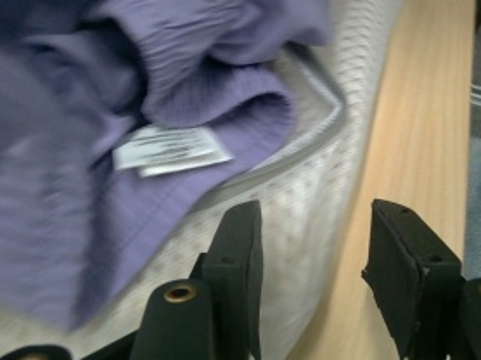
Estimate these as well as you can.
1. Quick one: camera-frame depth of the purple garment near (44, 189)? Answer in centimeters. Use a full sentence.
The purple garment near (44, 189) lies at roughly 11.5 centimeters from the camera.
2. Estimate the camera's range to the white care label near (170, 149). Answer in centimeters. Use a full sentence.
Seen from the camera, the white care label near (170, 149) lies at a depth of 12.1 centimeters.
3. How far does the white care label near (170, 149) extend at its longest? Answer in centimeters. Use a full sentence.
Physically, the white care label near (170, 149) is about 3.4 centimeters in length.
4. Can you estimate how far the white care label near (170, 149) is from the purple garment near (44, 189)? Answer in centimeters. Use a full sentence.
Taking depth into account, the purple garment near (44, 189) and the white care label near (170, 149) are 4.0 centimeters apart.
